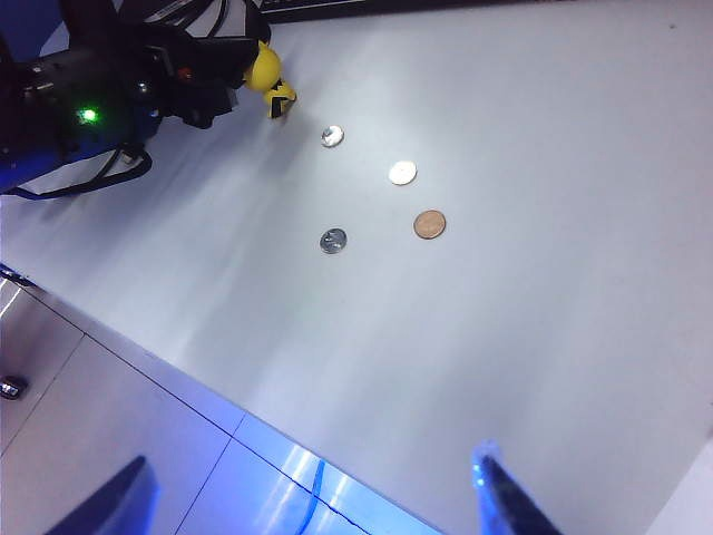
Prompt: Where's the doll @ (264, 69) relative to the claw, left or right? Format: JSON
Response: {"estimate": "left"}

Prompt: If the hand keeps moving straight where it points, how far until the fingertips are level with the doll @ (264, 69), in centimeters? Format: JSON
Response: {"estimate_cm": 33.0}

